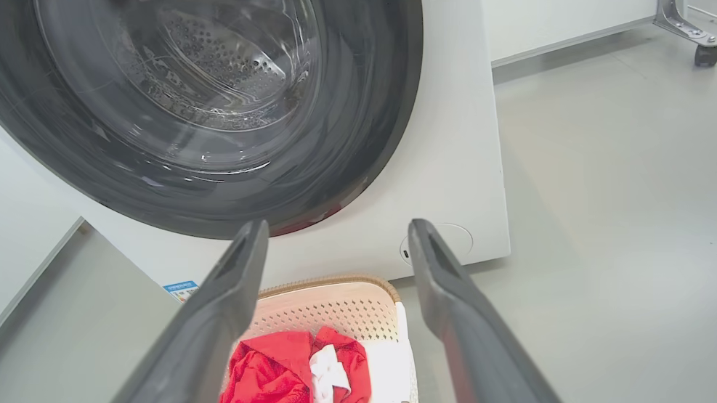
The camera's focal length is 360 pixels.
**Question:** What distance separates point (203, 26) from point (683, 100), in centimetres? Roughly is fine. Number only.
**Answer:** 90

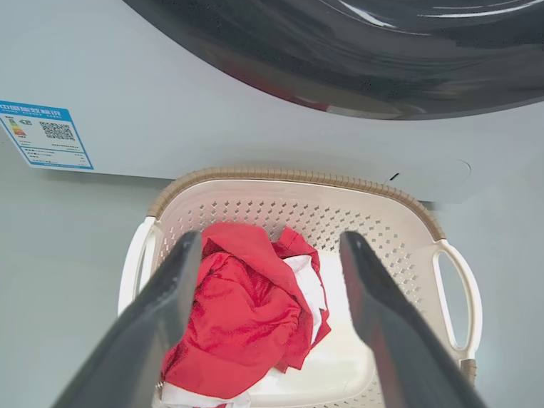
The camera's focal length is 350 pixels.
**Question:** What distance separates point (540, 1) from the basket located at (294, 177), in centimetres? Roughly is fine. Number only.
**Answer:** 22

